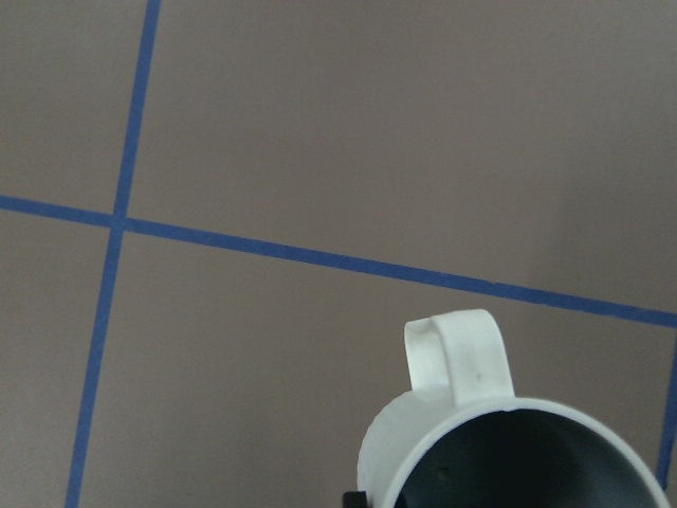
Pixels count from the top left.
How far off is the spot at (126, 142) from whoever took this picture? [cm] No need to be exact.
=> 35 cm.
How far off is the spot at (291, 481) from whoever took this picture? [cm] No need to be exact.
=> 35 cm.
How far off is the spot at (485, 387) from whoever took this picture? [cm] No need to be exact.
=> 16 cm.
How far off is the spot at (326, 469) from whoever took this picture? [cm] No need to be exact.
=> 34 cm.
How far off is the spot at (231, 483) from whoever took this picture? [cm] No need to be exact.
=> 35 cm.
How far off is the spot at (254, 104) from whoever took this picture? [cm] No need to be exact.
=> 35 cm.
